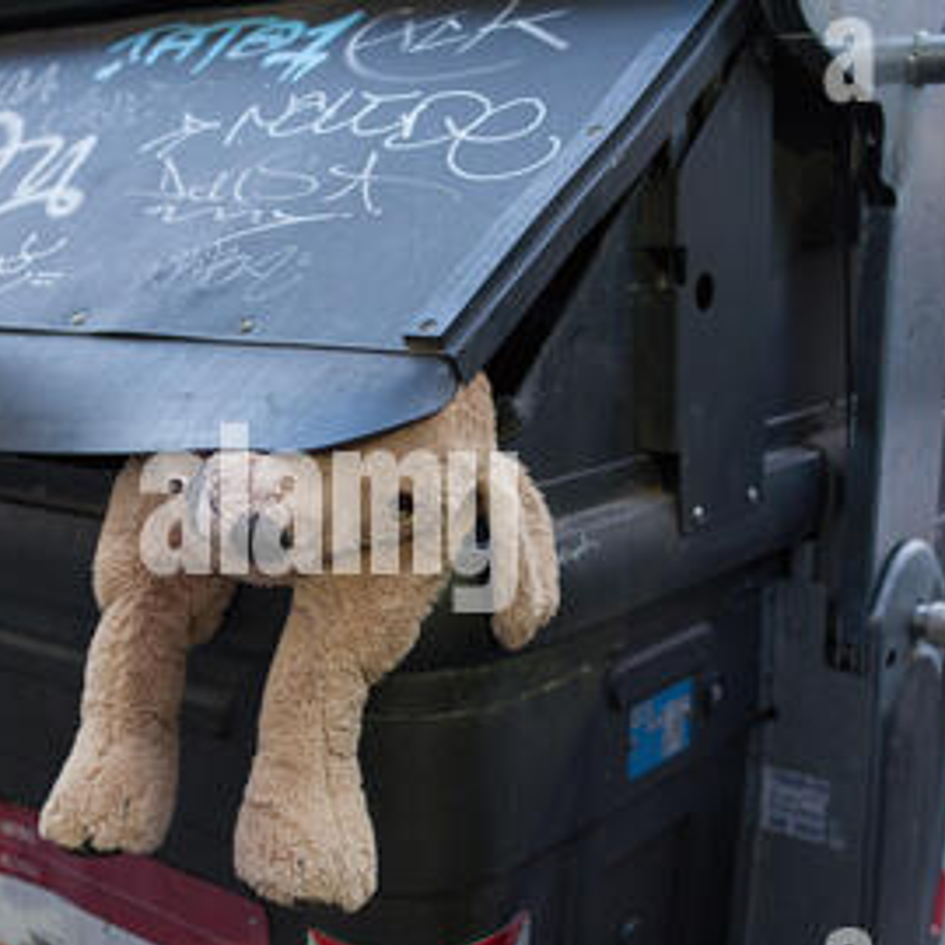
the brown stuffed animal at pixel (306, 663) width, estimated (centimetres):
30.7
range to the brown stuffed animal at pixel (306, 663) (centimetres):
143.1
